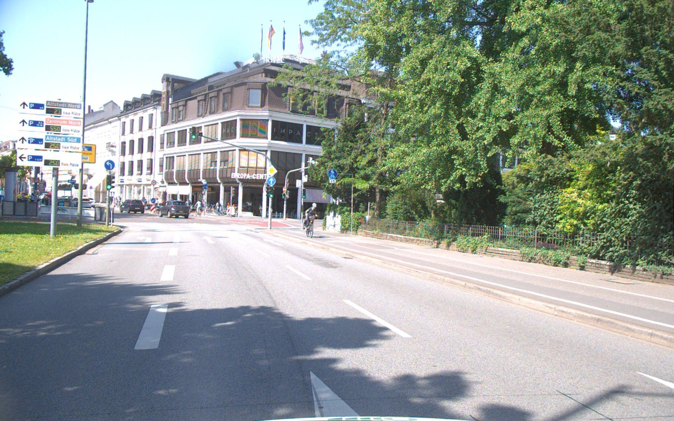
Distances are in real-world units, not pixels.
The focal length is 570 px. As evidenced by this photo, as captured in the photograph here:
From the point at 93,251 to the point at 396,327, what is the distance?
46.1 feet

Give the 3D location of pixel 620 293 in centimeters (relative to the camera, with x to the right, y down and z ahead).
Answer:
(545, 160, 1110)

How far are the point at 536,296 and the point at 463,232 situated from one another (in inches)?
481

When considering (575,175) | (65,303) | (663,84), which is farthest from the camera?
(575,175)

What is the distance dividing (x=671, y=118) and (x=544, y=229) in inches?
234

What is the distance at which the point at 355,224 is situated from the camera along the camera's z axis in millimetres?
34130

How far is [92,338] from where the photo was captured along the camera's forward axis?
6726 mm

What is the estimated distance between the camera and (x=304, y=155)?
66311mm

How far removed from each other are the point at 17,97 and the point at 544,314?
1907cm

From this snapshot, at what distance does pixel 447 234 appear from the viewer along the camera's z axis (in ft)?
77.7

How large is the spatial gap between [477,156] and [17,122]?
53.0ft

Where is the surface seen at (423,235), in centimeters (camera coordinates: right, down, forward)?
(368, 126, 2584)

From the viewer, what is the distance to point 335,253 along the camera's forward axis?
70.9 ft

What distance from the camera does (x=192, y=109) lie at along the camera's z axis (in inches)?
2963

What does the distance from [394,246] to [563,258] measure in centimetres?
832

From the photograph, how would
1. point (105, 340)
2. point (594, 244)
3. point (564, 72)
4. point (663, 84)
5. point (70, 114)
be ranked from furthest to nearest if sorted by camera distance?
point (70, 114), point (564, 72), point (594, 244), point (663, 84), point (105, 340)

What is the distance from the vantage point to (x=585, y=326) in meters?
8.33

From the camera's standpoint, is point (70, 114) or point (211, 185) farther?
point (211, 185)

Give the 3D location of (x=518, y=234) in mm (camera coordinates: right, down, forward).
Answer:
(5944, 877, 19136)

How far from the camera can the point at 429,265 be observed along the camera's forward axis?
1588 cm

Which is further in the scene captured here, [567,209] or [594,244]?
[567,209]

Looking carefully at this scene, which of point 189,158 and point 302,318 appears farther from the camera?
point 189,158

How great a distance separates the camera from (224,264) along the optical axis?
1528 centimetres
